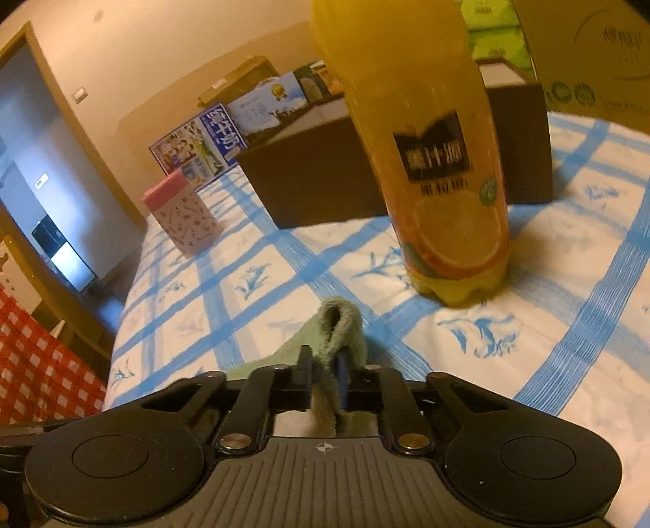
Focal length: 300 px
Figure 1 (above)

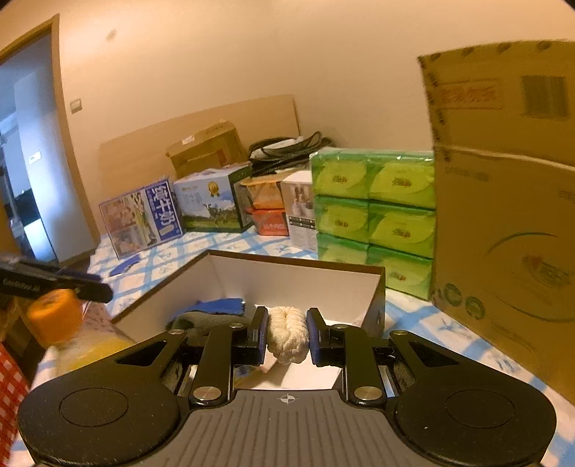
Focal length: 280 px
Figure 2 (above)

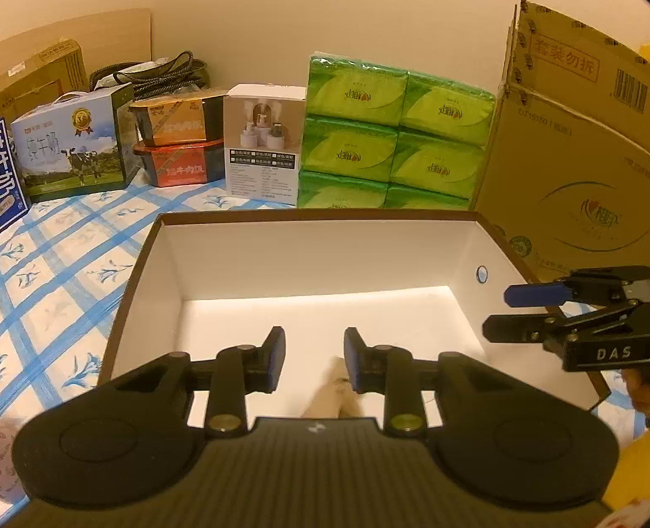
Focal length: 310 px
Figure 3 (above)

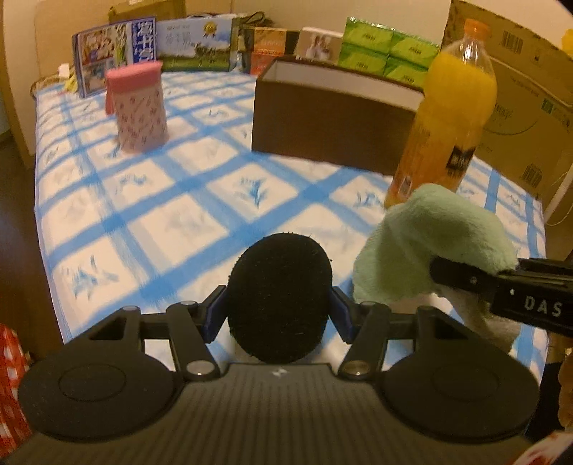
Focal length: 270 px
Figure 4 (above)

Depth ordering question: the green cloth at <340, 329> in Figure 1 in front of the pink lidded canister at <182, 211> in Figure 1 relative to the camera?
yep

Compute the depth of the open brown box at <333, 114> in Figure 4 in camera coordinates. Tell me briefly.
It's roughly 34.2 centimetres from the lens.

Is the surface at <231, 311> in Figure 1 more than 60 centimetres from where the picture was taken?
nope

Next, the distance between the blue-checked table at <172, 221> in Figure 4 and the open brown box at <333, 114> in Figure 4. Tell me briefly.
25.1 centimetres

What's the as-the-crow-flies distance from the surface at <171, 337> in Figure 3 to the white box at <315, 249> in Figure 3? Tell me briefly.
About 16.9 centimetres.

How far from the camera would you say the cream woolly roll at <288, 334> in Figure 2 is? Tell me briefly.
12.7 centimetres or so.

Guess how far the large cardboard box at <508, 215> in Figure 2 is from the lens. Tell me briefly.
The large cardboard box at <508, 215> in Figure 2 sits about 24.0 centimetres away.

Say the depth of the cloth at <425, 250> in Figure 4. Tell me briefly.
Estimated at 15.0 centimetres.

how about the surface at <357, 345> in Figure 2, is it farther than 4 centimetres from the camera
yep

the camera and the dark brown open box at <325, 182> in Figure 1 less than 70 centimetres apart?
yep

